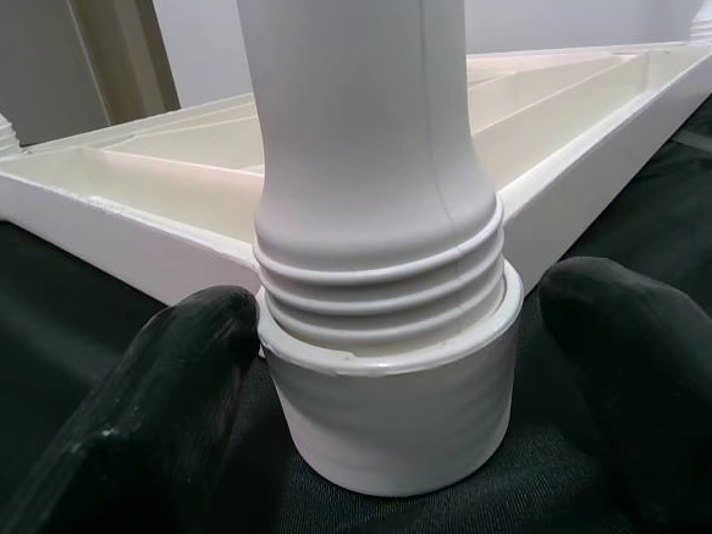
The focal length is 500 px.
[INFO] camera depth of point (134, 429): 58 mm
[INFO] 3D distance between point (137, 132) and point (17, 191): 94 mm
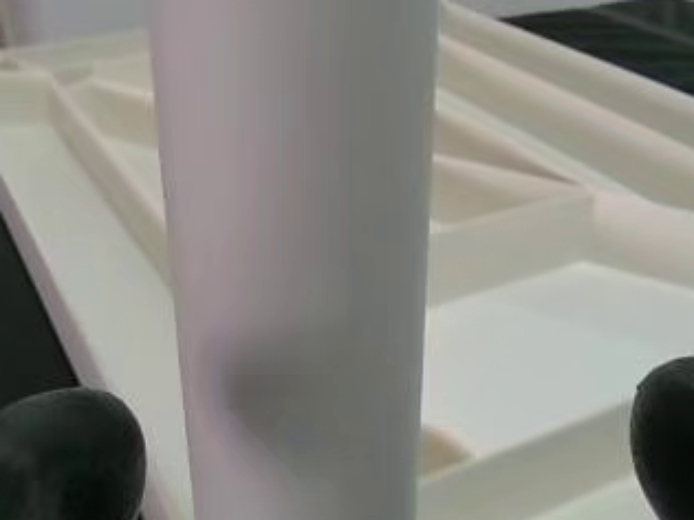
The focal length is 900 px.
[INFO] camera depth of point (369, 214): 118 mm
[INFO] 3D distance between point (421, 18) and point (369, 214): 26 mm
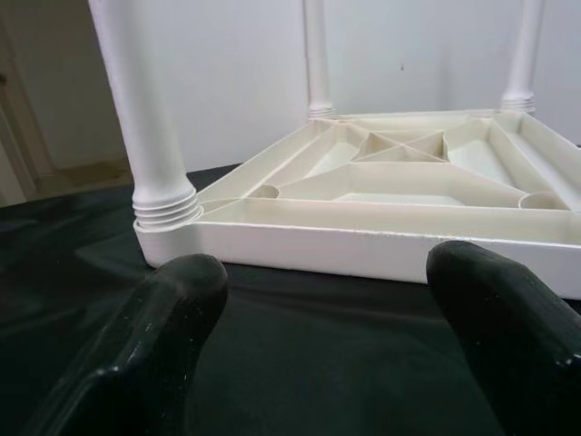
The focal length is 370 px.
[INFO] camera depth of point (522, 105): 546 mm
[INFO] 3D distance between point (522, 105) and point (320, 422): 560 mm
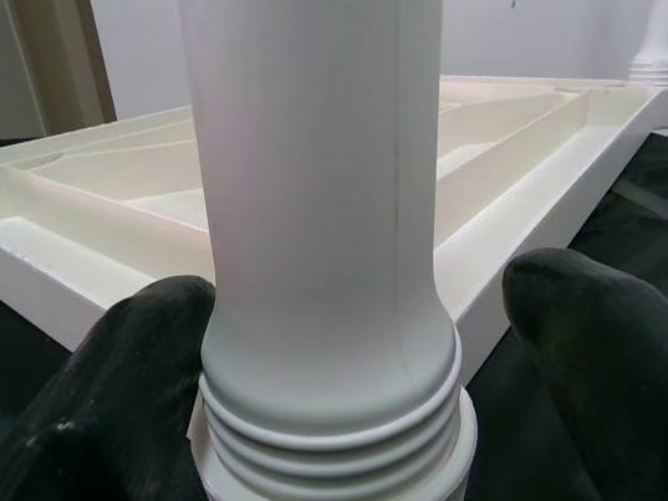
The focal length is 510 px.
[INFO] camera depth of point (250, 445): 71 mm
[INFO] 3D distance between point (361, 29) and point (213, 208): 30 mm
